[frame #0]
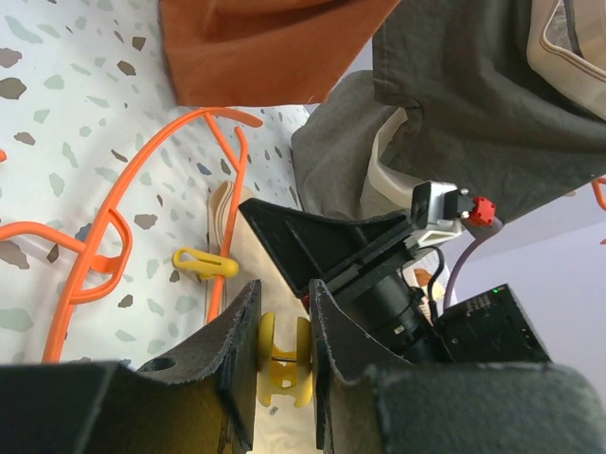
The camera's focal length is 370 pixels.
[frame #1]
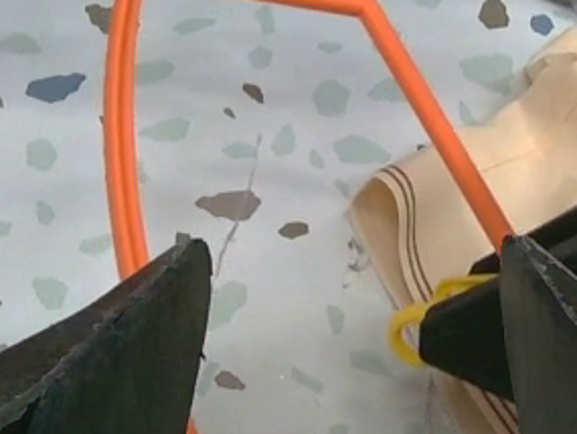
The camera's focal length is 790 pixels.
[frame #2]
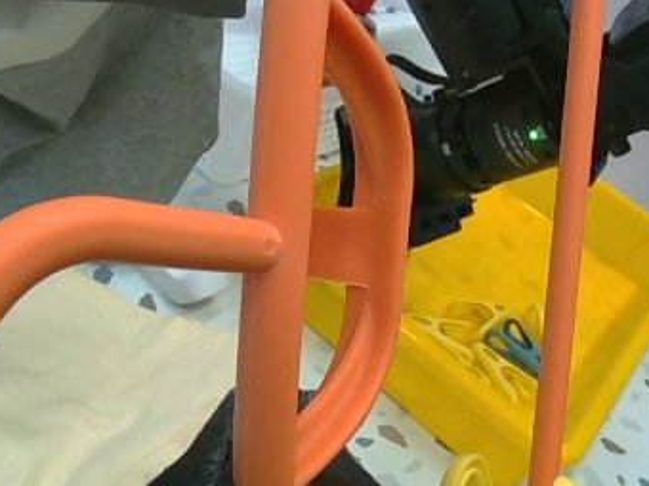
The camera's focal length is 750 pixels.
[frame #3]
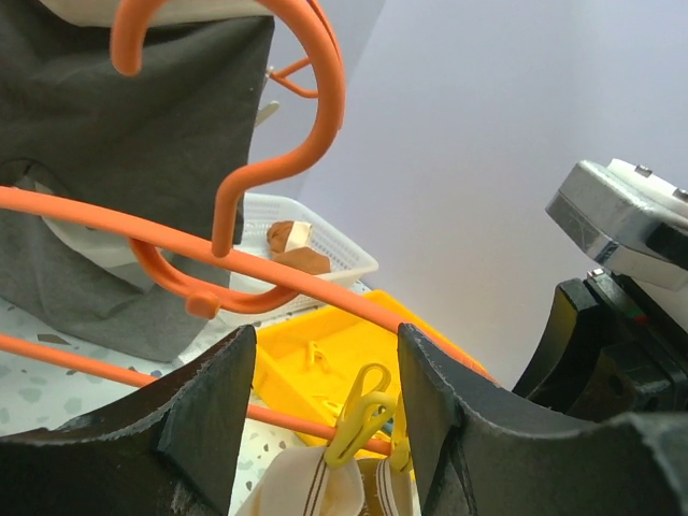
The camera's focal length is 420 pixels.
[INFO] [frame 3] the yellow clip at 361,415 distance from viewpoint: 18.9 centimeters
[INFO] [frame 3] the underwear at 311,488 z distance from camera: 20.1 centimeters
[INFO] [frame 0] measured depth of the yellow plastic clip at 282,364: 13.3 centimeters
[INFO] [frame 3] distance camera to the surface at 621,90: 66.6 centimeters
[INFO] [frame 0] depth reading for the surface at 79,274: 20.2 centimeters
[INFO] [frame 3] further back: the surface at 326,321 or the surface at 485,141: the surface at 485,141
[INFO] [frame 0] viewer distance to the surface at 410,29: 41.2 centimeters
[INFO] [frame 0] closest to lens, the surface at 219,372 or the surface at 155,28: the surface at 219,372
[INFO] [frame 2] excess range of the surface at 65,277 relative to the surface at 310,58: 35.0 centimeters
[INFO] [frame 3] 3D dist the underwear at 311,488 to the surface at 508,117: 74.6 centimeters
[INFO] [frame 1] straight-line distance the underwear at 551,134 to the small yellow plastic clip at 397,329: 10.5 centimeters
